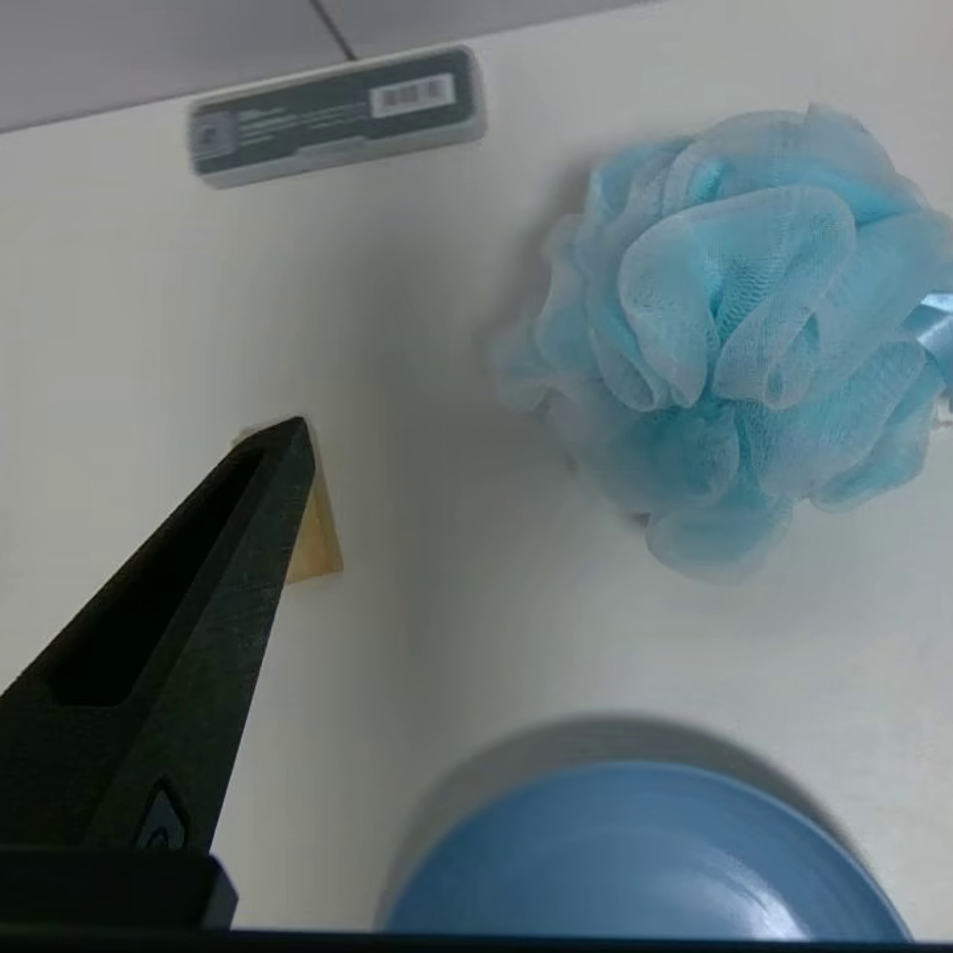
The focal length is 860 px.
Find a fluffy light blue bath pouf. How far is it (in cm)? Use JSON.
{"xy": [741, 352], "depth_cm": 22.8}
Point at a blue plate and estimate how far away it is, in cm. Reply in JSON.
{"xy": [635, 851], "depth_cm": 31.2}
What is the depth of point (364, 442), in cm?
35.5
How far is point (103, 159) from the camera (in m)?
0.391
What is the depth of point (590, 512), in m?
0.339
